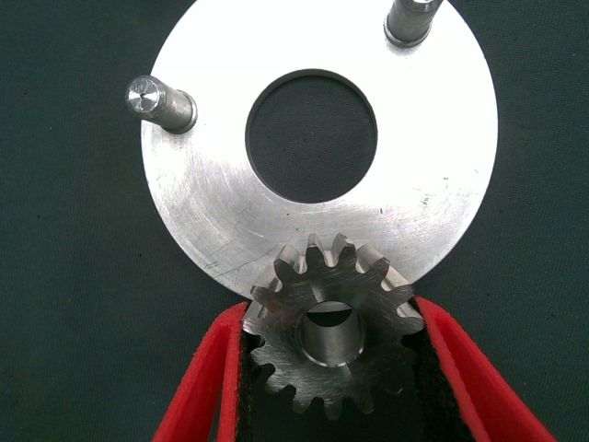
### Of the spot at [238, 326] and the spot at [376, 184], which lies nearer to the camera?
spot at [238, 326]

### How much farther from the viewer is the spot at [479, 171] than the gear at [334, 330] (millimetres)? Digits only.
40

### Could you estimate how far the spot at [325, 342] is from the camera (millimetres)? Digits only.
87

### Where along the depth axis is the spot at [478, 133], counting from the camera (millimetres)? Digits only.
130

